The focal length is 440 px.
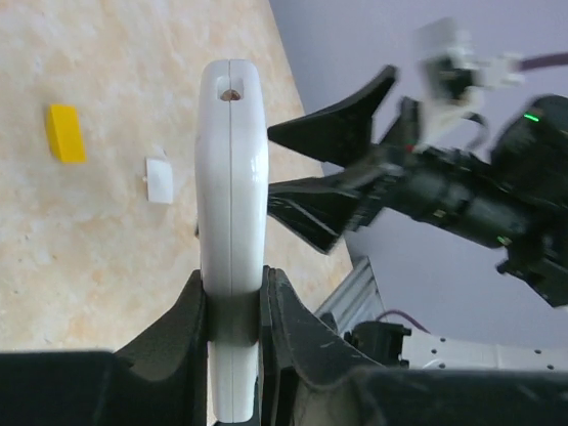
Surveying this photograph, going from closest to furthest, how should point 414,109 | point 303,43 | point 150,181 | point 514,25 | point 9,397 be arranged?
point 9,397, point 414,109, point 150,181, point 514,25, point 303,43

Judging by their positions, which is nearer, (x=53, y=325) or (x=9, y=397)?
(x=9, y=397)

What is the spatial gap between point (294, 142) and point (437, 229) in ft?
1.650

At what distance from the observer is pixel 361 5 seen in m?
0.780

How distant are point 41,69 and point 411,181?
1.118 ft

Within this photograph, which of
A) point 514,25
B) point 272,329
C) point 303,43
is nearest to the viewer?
point 272,329

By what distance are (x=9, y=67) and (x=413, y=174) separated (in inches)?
13.77

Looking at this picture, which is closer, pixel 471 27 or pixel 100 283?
pixel 100 283

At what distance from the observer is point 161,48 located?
1.741ft

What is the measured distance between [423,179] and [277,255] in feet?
1.134

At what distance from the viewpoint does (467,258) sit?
0.822 meters

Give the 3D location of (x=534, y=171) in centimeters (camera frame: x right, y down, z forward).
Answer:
(17.0, -2.8, 31.8)

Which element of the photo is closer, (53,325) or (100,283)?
(53,325)

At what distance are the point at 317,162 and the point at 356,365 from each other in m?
0.748

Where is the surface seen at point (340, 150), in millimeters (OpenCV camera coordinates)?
(50, -58, 416)

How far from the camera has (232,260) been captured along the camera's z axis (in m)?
0.112

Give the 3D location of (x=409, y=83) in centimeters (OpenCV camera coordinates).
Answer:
(21.2, -22.0, 77.9)

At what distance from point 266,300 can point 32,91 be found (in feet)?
1.188

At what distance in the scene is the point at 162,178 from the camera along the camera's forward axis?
19.30 inches

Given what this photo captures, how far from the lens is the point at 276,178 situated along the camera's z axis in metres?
0.697

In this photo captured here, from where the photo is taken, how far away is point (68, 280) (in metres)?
0.372

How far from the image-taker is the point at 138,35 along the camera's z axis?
504mm

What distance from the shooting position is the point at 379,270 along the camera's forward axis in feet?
2.994
